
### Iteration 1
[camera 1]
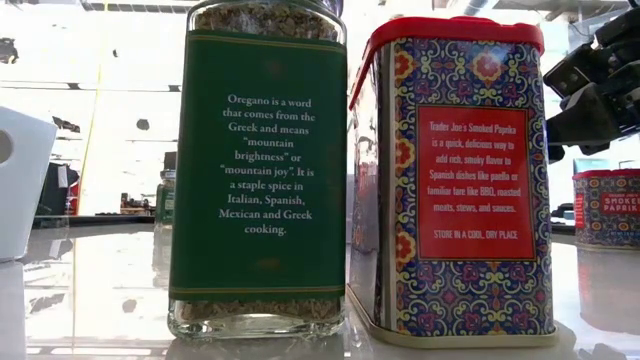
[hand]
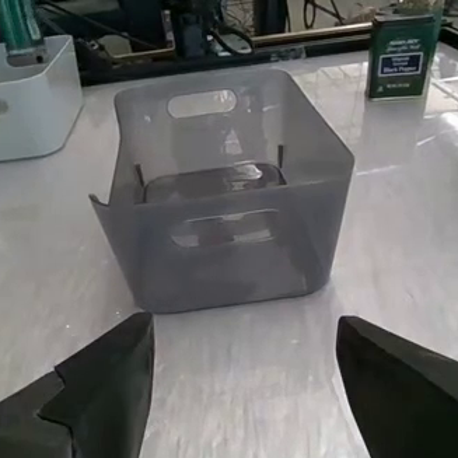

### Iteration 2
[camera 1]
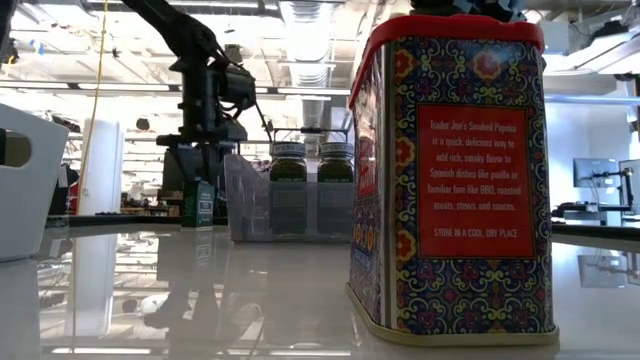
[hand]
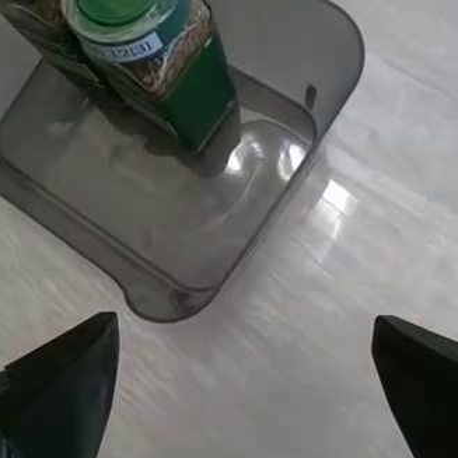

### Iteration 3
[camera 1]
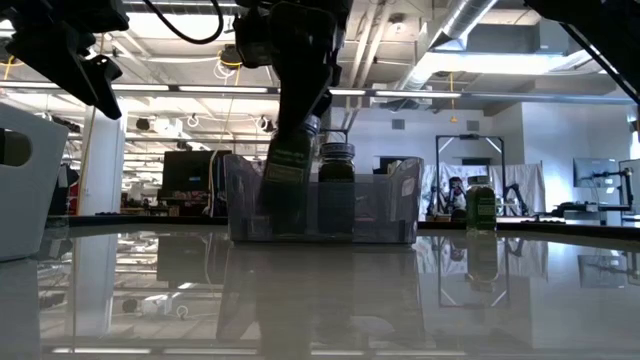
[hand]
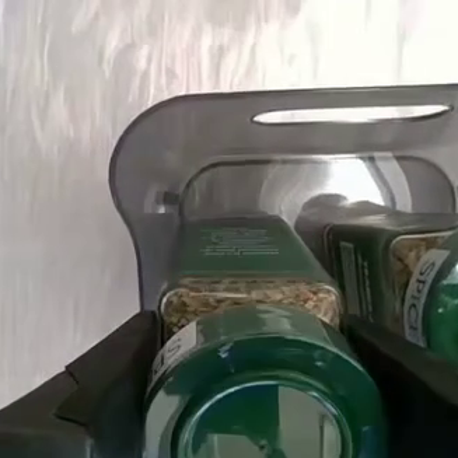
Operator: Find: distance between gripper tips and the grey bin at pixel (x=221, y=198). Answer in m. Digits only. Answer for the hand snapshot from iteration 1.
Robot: 0.13
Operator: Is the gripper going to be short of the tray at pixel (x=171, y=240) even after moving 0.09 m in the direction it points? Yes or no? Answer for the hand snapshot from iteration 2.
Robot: Yes.
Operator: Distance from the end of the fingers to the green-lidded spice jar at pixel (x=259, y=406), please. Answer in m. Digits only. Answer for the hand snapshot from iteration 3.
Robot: 0.03
